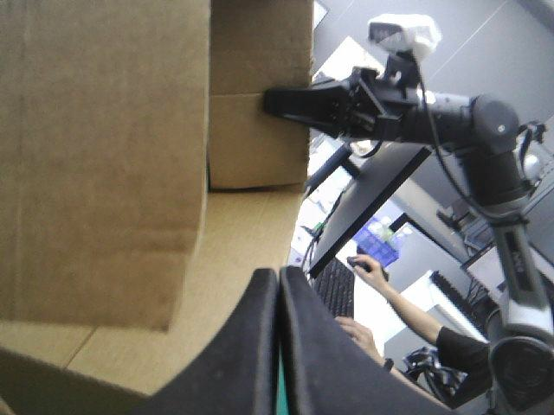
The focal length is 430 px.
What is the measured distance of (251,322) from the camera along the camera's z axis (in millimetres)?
87

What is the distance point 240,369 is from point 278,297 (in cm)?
3.1

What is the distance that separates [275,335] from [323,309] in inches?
0.53

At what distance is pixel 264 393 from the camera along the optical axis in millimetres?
64

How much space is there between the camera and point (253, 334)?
82 mm

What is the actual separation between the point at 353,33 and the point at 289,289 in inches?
166.10

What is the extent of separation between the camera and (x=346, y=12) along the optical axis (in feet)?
13.022

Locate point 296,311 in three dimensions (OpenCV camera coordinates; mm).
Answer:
(5, 26, 90)

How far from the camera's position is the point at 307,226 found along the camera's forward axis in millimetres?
1243

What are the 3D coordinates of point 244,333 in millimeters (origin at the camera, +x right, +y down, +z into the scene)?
(-6, 28, 83)

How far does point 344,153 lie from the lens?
1178 millimetres

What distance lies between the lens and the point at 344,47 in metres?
4.029

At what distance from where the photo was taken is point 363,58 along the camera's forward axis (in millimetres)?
4011

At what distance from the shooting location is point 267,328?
0.279ft

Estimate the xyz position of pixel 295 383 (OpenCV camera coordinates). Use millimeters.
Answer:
(3, 31, 67)
